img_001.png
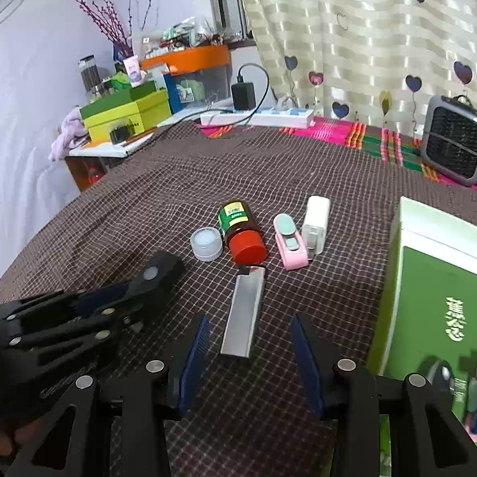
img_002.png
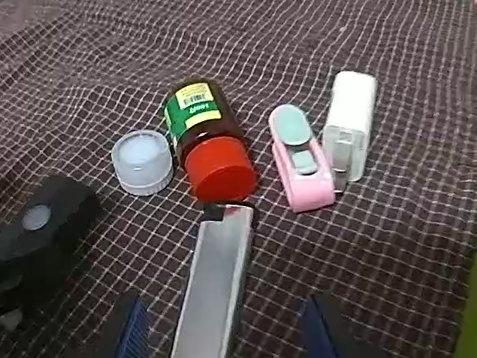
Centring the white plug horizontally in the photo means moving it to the left.
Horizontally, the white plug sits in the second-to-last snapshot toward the right.
